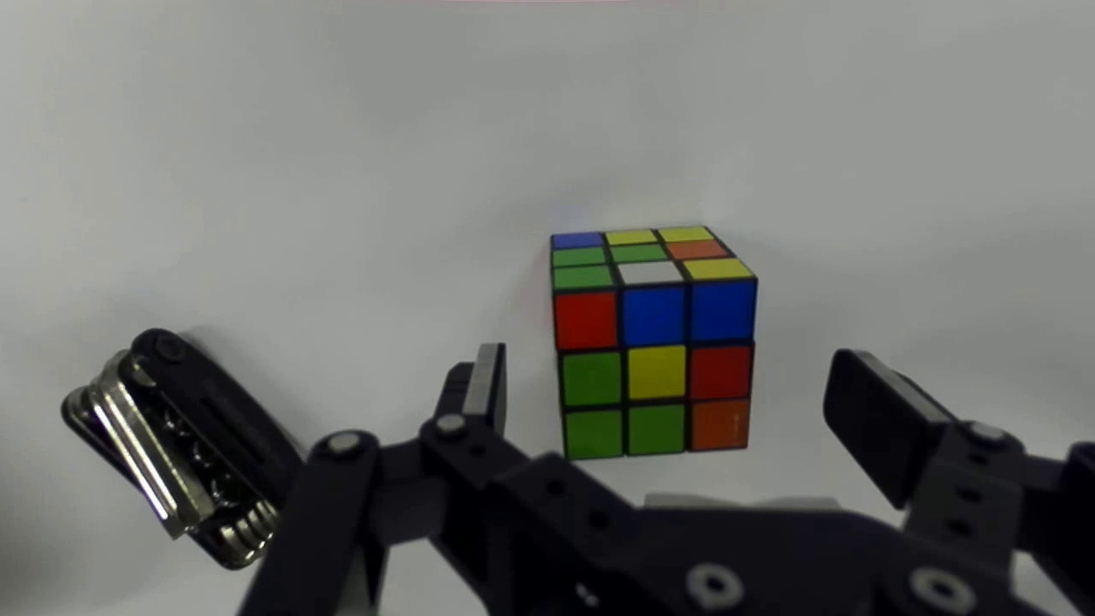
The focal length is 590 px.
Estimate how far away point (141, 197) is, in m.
0.193
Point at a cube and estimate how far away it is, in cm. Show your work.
Location: (652, 285)
Endpoints: (556, 346), (753, 335)
Size in the image = √((753 − 556)² + (346 − 335)²) = 197 px
True size ≈ 5.2 cm
Depth = focal length × true size ÷ size in the image = 590 × 5.2 ÷ 197 = 15.6 cm
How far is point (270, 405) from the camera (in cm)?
22.3
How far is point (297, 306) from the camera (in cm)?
20.8
